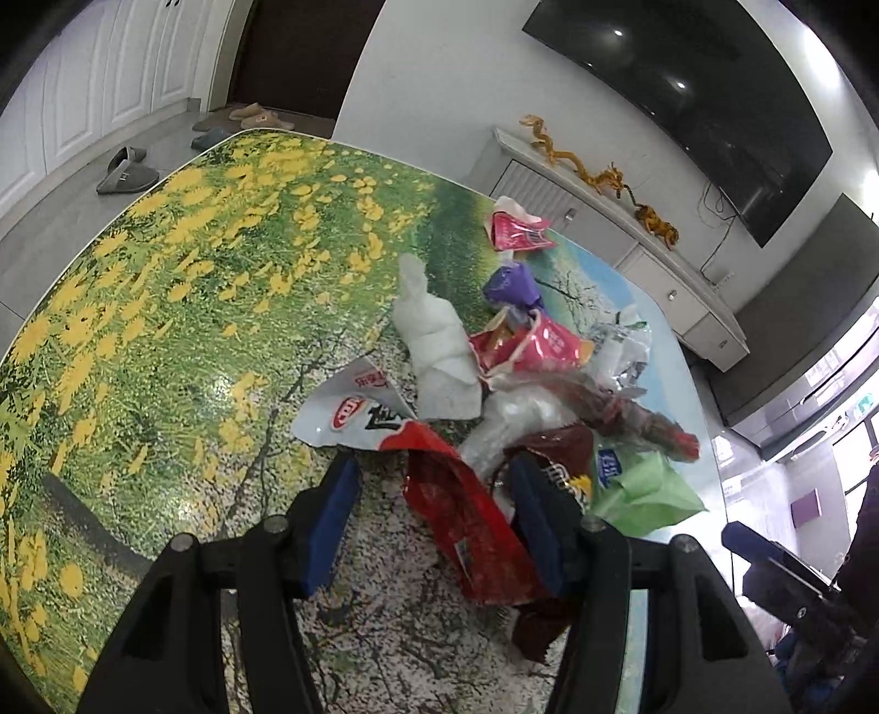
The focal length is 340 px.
> Who's closer to the camera, the red wrapper seen at 461,511 or the dark brown wrapper seen at 561,445?
A) the red wrapper
B) the dark brown wrapper
A) the red wrapper
> How far should the jaws open to grab the crumpled white tissue, in m?
0.029 m
> From the camera's point of view, which is nearer: the purple wrapper seen at 511,286 or the crumpled white tissue?
A) the purple wrapper
B) the crumpled white tissue
B) the crumpled white tissue
> The crumpled white tissue: how long?
A) 0.019 m
B) 0.152 m
C) 0.038 m
D) 0.076 m
D) 0.076 m
> I'm wondering how far the green bag seen at 643,495 is from the printed table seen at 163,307.
A) 0.172 m
B) 0.250 m
B) 0.250 m
> What's the camera's distance to the white wrapper seen at 357,413?
A) 0.132 m
B) 0.355 m
C) 0.080 m
D) 0.217 m
A) 0.132 m
